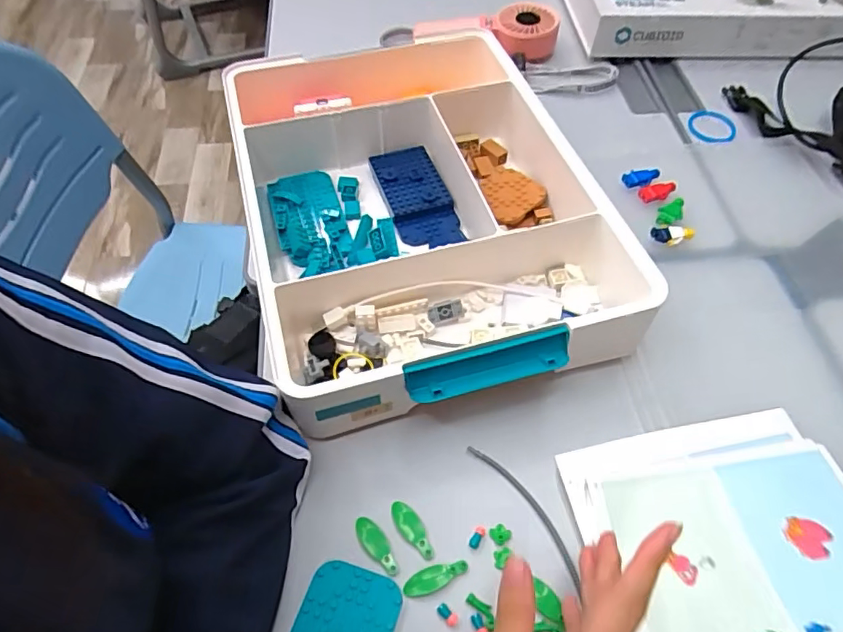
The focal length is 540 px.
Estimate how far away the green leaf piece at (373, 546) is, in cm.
38.3
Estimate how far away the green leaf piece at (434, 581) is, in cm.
37.2
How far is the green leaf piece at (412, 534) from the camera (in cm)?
39.3
